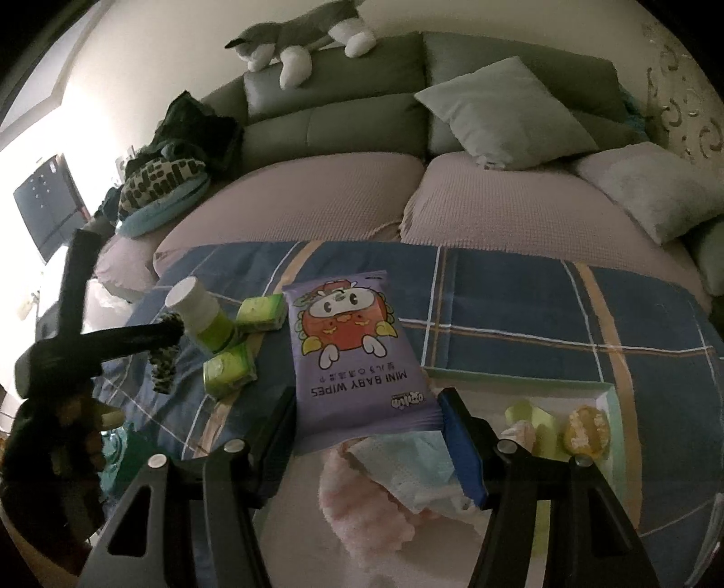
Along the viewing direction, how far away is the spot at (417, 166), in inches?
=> 29.8 inches
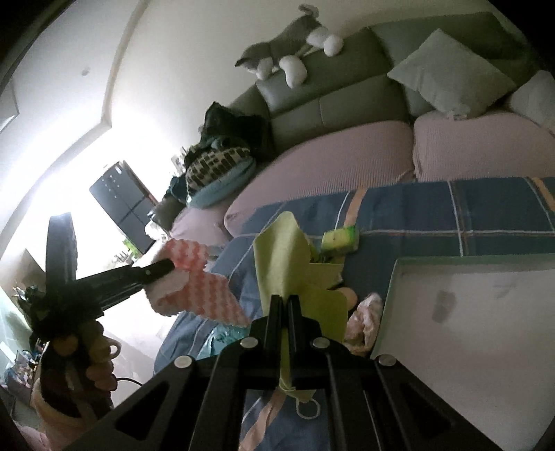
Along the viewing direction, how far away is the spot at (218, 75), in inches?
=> 49.3 inches
